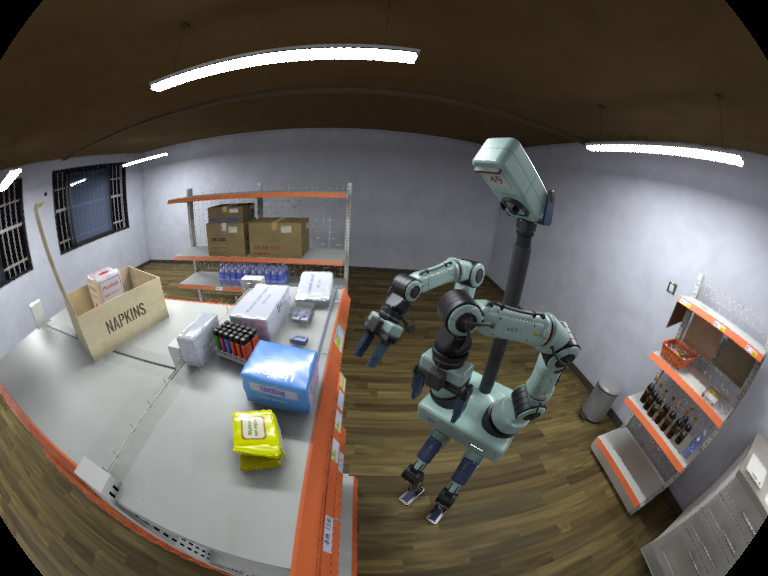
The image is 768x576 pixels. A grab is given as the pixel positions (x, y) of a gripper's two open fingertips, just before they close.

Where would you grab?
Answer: [[230, 445], [289, 438]]

